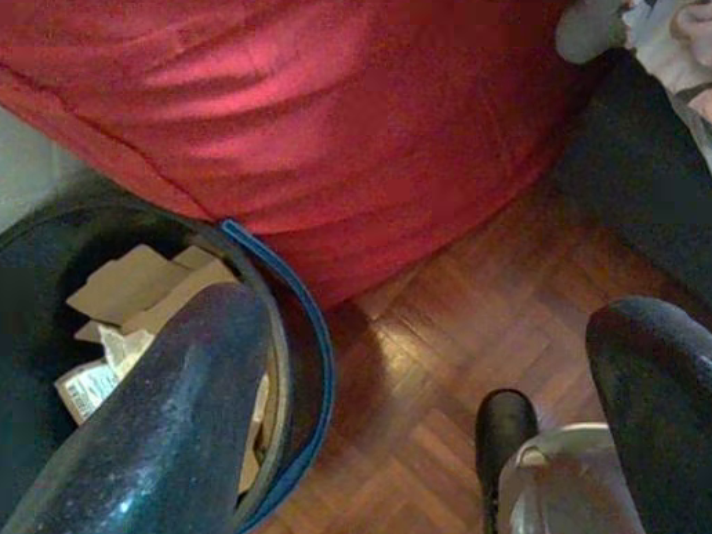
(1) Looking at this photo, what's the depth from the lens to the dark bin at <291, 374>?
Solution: 39.0 centimeters.
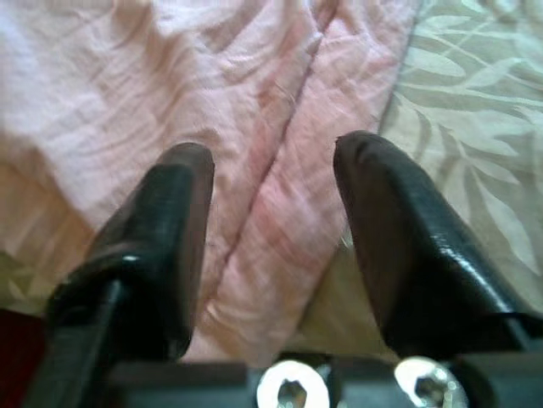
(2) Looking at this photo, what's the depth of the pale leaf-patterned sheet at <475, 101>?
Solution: 17.7 centimeters.
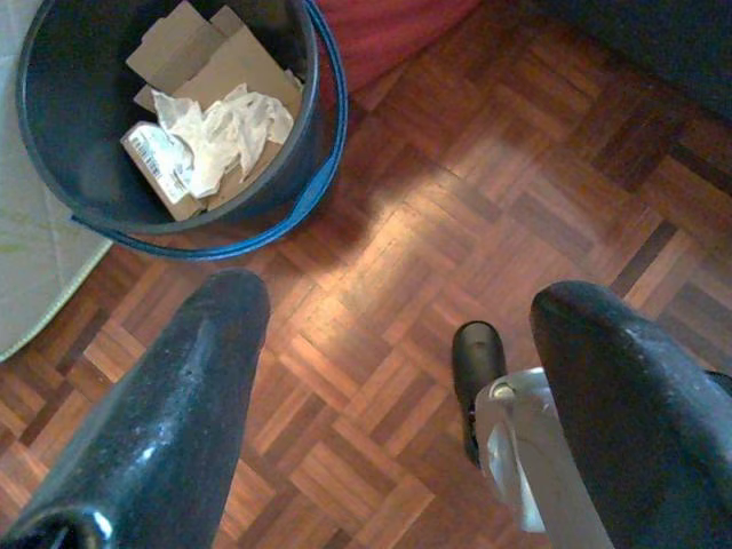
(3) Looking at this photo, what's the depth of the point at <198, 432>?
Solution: 6.1 centimeters.
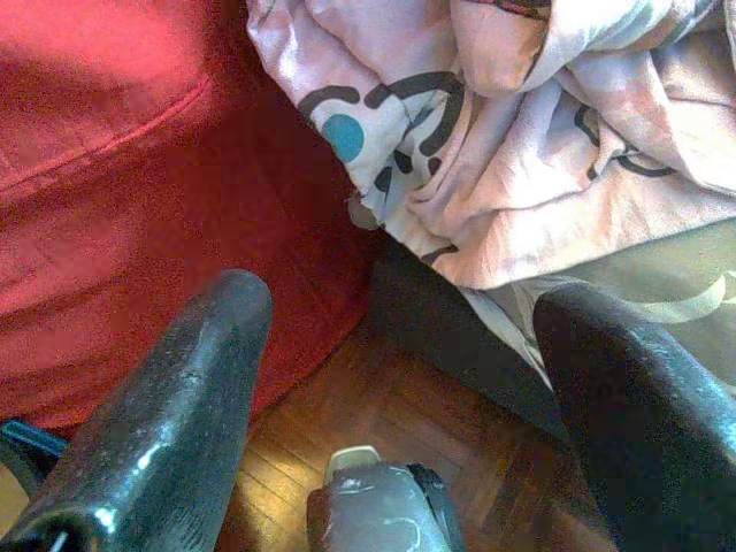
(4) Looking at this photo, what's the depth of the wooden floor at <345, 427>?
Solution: 59.8 centimeters.
